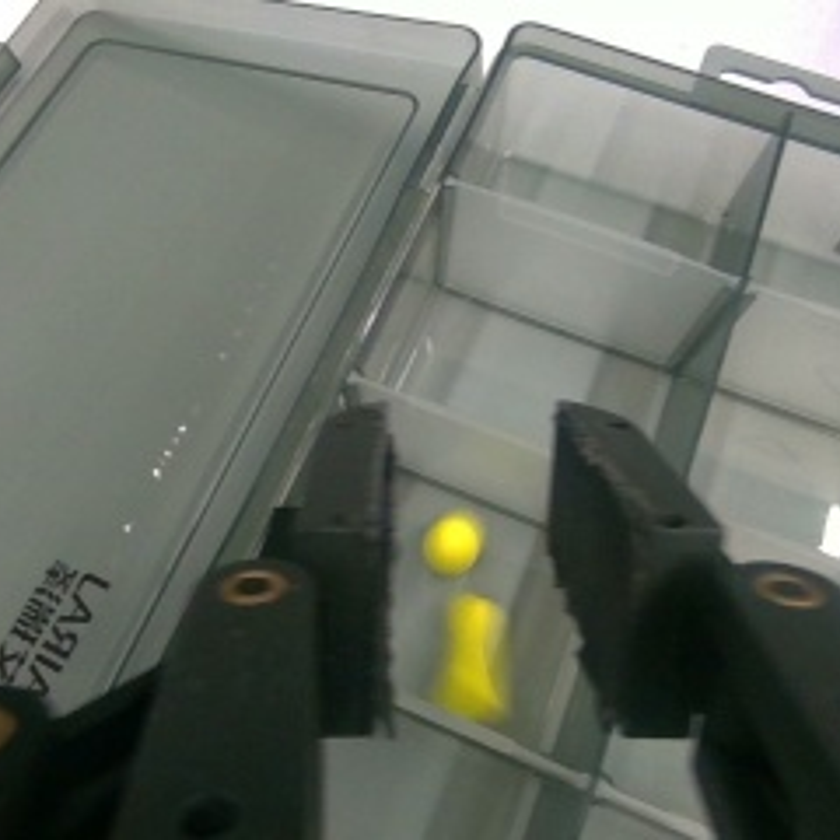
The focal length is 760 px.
The small yellow ball measures 11mm across.
